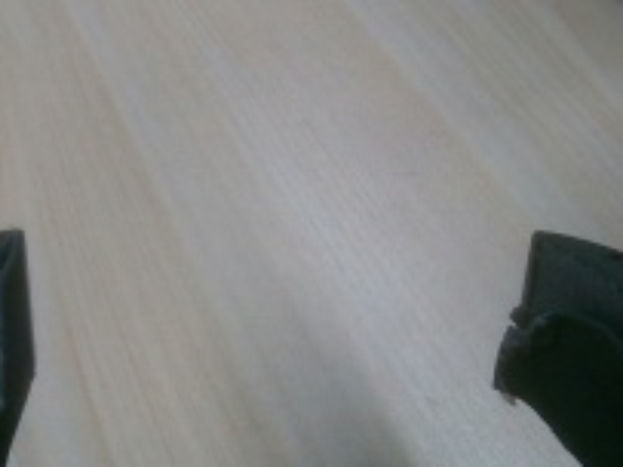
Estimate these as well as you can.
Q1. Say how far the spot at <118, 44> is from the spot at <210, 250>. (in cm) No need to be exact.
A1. That's roughly 8 centimetres.

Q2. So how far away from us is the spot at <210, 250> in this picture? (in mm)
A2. Roughly 172 millimetres from the viewpoint.

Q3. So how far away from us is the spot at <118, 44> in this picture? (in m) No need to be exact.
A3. About 0.21 metres from the camera.

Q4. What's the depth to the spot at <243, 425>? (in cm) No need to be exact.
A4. I'd say 15 centimetres.

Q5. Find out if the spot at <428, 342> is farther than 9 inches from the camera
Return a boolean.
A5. false

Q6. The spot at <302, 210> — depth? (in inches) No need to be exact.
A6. I'd say 7 inches.

